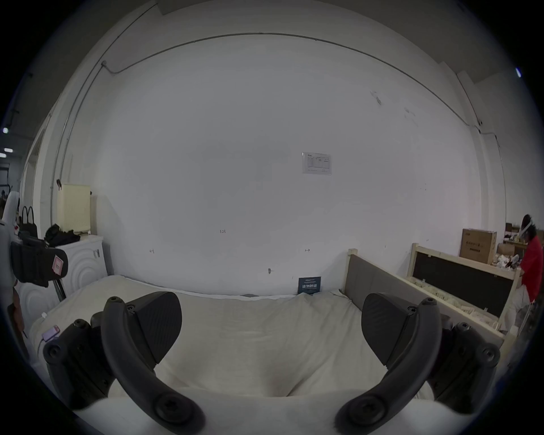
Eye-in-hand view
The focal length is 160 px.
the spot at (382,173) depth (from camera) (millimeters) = 1168
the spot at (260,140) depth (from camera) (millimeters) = 1101
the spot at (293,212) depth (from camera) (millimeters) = 1144
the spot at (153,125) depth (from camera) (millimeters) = 1031
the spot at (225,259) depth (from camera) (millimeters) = 1130
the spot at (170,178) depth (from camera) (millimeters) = 1078
